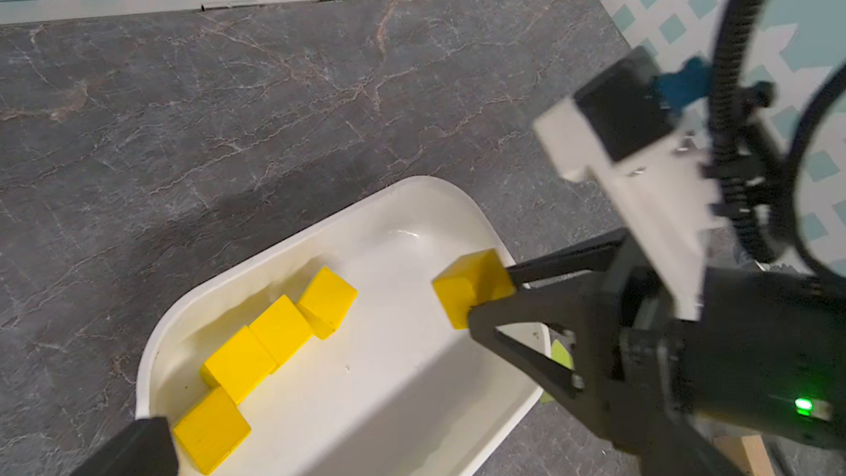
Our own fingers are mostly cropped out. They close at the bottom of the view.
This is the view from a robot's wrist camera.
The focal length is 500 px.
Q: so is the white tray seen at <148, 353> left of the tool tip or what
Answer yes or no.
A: yes
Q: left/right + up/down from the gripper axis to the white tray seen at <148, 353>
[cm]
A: left: 12.5, down: 9.6
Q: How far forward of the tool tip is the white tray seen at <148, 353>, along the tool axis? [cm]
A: 11.4
